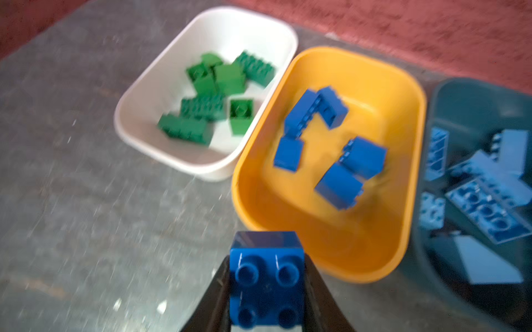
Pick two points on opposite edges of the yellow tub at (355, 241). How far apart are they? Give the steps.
Physical size: about 16.6 cm
Opposite edges: (258, 123), (415, 194)
Size in the image = sqrt((415 - 258)^2 + (194 - 123)^2) = 172 px
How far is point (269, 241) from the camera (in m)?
0.084
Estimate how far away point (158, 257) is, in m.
0.216
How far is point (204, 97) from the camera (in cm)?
27.5
